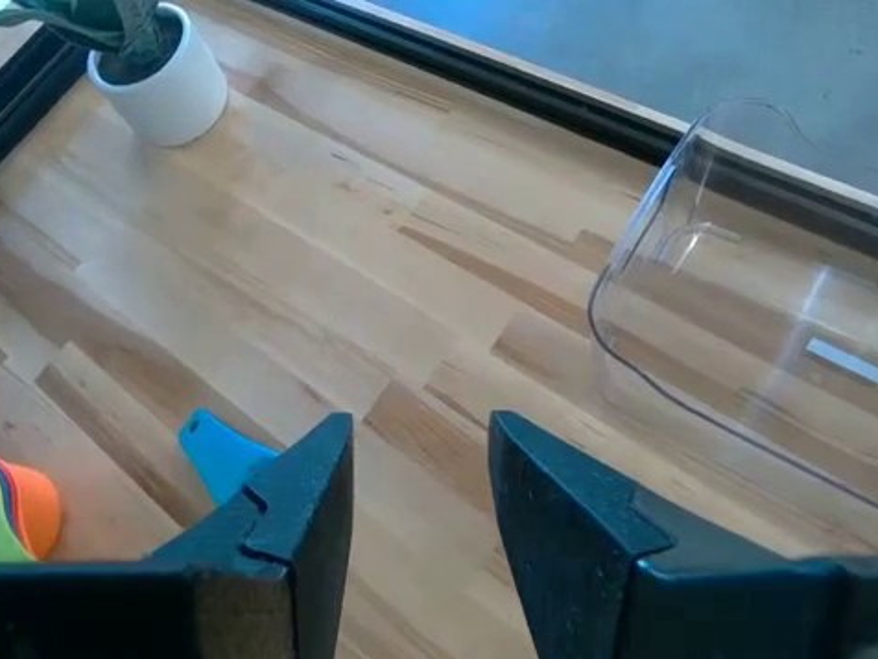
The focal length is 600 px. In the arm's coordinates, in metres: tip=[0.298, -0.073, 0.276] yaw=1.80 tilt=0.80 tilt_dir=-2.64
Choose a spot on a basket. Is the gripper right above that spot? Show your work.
Basket: pixel (768, 351)
Going straight down, the gripper lands at: (513, 543)
Offset right in the picture: about 0.164 m
Offset up in the picture: about 0.111 m
Picture right, in the arm's axes = (cos(yaw), sin(yaw)) = (cos(1.80), sin(1.80)) = (-0.227, 0.974)
Picture up, in the arm's axes = (-sin(yaw), cos(yaw)) = (-0.974, -0.227)
Move = offset right * picture right + offset up * picture up = 0.164 * (-0.227, 0.974) + 0.111 * (-0.974, -0.227) = (-0.145, 0.135) m
Goal = tip + move = (0.298, -0.073) + (-0.145, 0.135) = (0.153, 0.062) m
Length of the move = sqrt((-0.145)^2 + 0.135^2) = 0.198 m
Lined up (within 0.02 m)? 0.198 >= 0.02, so no
